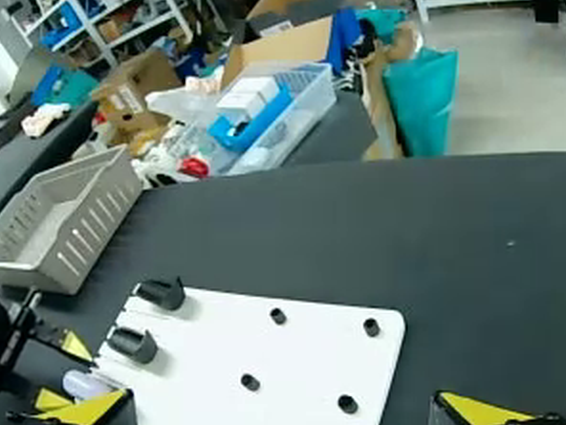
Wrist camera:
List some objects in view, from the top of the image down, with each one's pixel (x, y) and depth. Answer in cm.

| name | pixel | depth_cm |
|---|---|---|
| cardboard box | [310, 41] | 92.3 |
| clear plastic bin | [310, 85] | 71.0 |
| teal bag | [421, 89] | 120.6 |
| cardboard box | [121, 94] | 259.5 |

